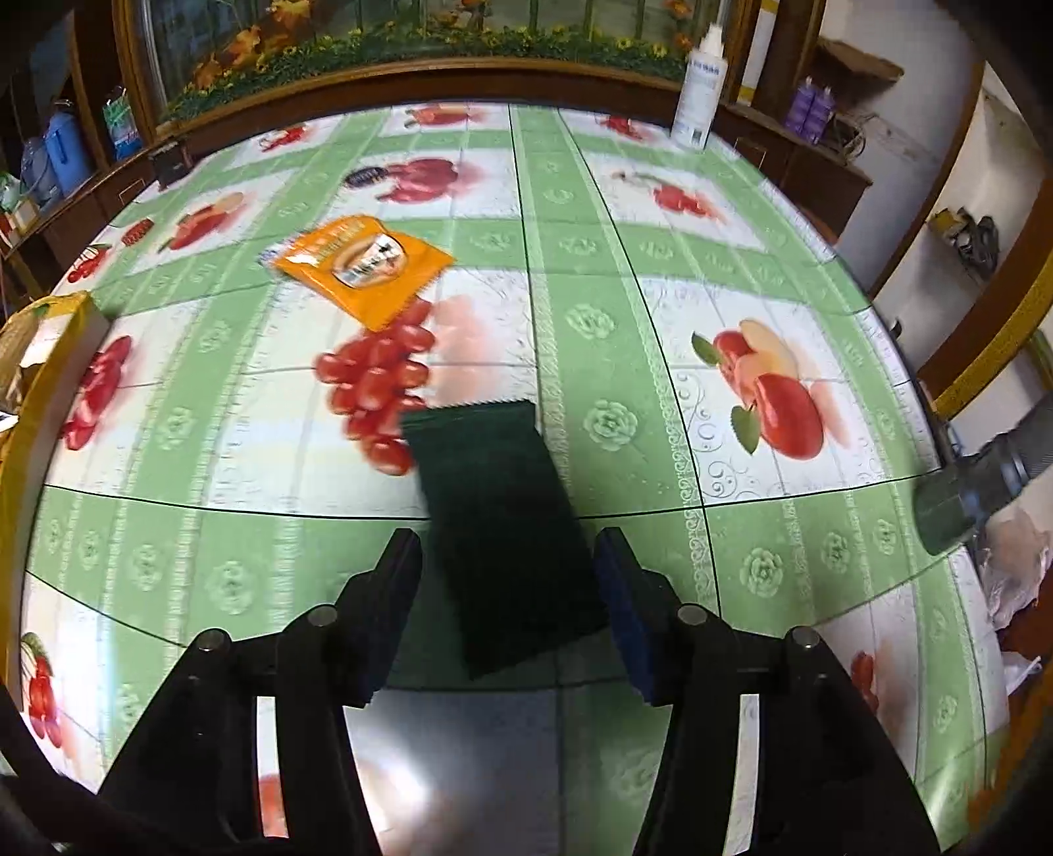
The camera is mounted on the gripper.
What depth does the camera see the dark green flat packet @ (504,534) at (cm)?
13.5
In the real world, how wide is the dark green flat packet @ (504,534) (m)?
0.051
